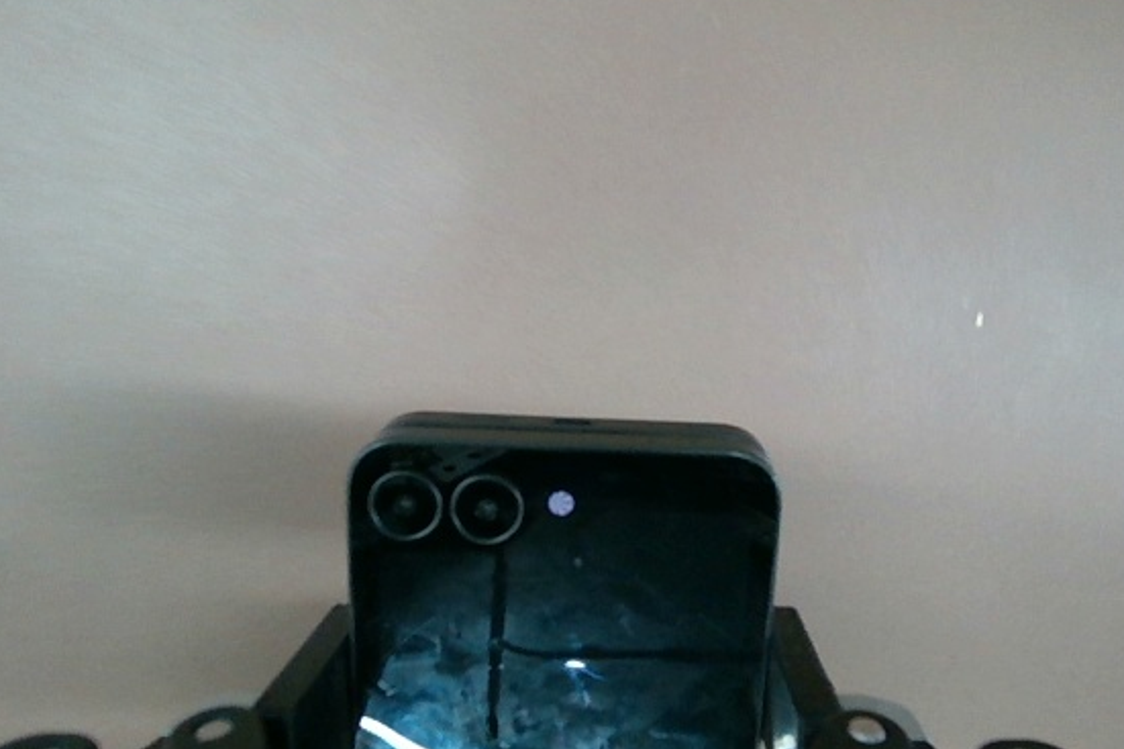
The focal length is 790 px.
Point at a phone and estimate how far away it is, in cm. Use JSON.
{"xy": [559, 578], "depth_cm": 13.7}
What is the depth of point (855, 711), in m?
0.115
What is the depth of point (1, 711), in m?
0.203
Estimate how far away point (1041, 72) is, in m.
0.291
